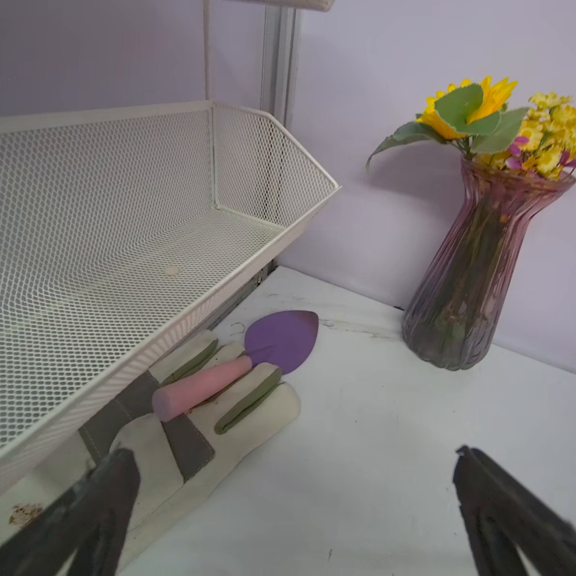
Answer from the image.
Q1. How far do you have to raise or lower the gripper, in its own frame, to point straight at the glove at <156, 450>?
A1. 15.0 cm down

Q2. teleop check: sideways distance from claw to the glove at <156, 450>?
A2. 12.4 cm to the left

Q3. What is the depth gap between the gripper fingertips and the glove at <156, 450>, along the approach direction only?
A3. About 12.0 cm

